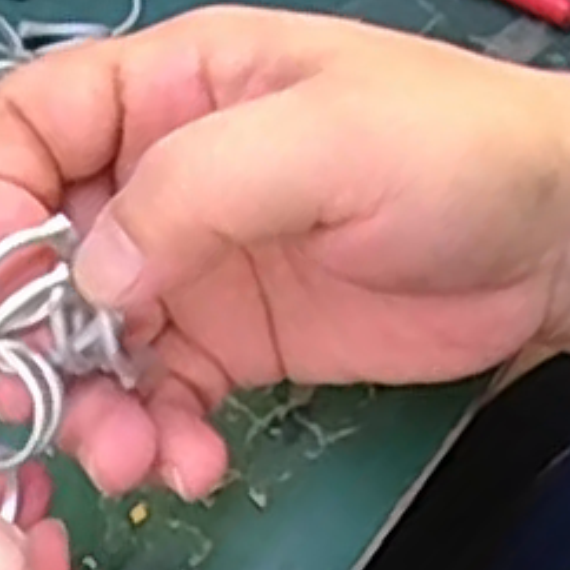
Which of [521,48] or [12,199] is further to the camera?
[521,48]

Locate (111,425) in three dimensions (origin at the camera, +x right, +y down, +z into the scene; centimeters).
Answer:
(-3.1, 2.5, 24.3)

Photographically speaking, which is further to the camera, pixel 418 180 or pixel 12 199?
pixel 12 199

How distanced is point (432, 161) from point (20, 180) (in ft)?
0.244

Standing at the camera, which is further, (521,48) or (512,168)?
(521,48)

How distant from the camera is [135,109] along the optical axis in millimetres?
241

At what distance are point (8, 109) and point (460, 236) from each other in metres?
0.084

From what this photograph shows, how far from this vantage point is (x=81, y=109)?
0.240 metres

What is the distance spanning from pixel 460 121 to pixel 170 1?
0.528 ft

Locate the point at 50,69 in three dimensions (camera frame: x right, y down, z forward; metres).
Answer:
(-0.042, -0.039, 0.241)

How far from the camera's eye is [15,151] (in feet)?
0.782

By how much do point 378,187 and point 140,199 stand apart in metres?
0.038

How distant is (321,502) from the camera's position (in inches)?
12.28

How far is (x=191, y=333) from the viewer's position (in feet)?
0.876

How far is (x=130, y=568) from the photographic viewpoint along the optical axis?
11.91 inches

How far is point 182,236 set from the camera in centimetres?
21.5

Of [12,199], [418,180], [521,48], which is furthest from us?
[521,48]

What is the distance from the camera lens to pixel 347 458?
316 millimetres

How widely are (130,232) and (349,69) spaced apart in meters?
0.045

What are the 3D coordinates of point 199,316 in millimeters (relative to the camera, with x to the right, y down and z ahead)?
(-17, 6, 266)

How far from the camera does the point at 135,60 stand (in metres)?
0.240

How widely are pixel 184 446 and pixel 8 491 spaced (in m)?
0.032

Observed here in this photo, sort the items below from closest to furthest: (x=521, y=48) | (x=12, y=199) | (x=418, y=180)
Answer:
(x=418, y=180) → (x=12, y=199) → (x=521, y=48)
